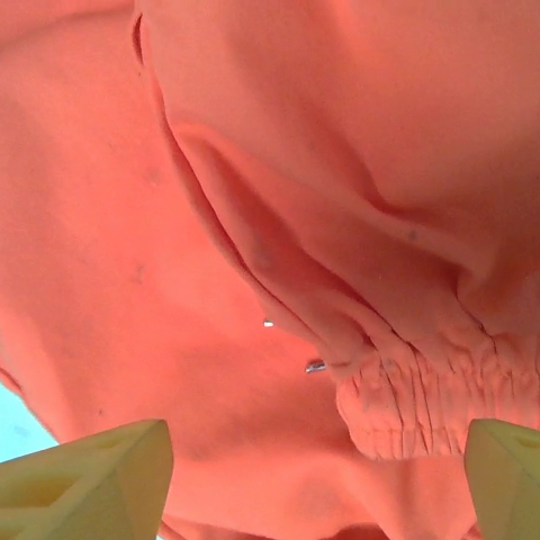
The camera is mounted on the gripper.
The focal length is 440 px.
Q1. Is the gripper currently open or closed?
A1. It is open.

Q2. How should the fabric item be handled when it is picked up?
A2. One should pinch a raised fold of the fabric firmly and lift it slowly so that it does not slip or snag.

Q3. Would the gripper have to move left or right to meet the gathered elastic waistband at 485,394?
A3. Right

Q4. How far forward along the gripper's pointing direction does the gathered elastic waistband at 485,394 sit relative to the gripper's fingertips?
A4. 4.0 centimetres

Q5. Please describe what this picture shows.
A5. The picture shows a reddish-orange fabric item with folds and a gathered, elasticated section, viewed between two yellow gripper jaws, with a small patch of light blue visible at the left edge.

